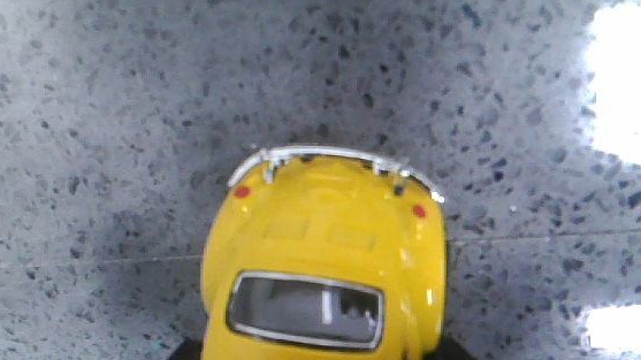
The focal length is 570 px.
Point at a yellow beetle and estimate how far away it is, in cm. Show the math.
Location: (325, 261)
Edge pixels: (204, 345), (423, 353)
Apparent size = √((423 − 204)² + (353 − 345)²) = 219 px
Actual size ≈ 3.8 cm
Depth = focal length × actual size / apparent size = 570 × 3.8 / 219 = 9.9 cm
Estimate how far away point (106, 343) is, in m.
0.144
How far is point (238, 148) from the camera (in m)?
0.117
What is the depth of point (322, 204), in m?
0.101
